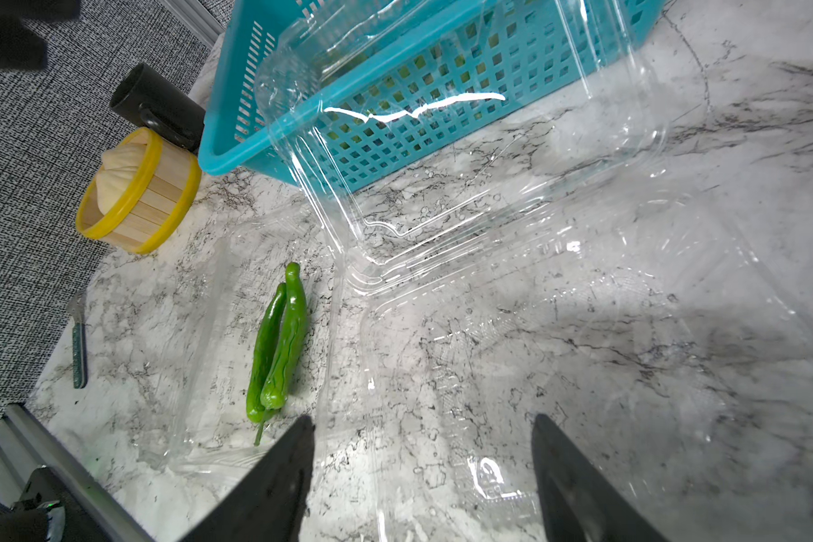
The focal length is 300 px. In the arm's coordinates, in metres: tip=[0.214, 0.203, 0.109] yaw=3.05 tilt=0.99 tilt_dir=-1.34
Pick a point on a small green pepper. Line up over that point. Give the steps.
Small green pepper: pixel (293, 326)
Going straight down, the gripper lands at: (497, 430)
Offset right in the picture: about -0.155 m
Offset up in the picture: about 0.068 m
Picture right, in the arm's axes = (cos(yaw), sin(yaw)) = (cos(3.05), sin(3.05)) = (-0.996, 0.091)
Picture up, in the arm's axes = (-sin(yaw), cos(yaw)) = (-0.091, -0.996)
Move = offset right * picture right + offset up * picture up = -0.155 * (-0.996, 0.091) + 0.068 * (-0.091, -0.996) = (0.148, -0.082) m
Goal = tip + move = (0.214, 0.203) + (0.148, -0.082) = (0.362, 0.121) m
Distance to move = sqrt(0.148^2 + (-0.082)^2) = 0.169 m
Lined up before the move (within 0.02 m)? 0.169 >= 0.02, so no
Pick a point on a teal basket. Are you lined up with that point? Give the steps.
Teal basket: pixel (501, 49)
Going straight down, the gripper lands at: (497, 430)
Offset right in the picture: about 0.039 m
Offset up in the picture: about 0.202 m
Picture right, in the arm's axes = (cos(yaw), sin(yaw)) = (cos(3.05), sin(3.05)) = (-0.996, 0.091)
Picture up, in the arm's axes = (-sin(yaw), cos(yaw)) = (-0.091, -0.996)
Move = offset right * picture right + offset up * picture up = 0.039 * (-0.996, 0.091) + 0.202 * (-0.091, -0.996) = (-0.057, -0.198) m
Goal = tip + move = (0.214, 0.203) + (-0.057, -0.198) = (0.157, 0.005) m
Distance to move = sqrt((-0.057)^2 + (-0.198)^2) = 0.206 m
Lined up (within 0.02 m)? 0.206 >= 0.02, so no
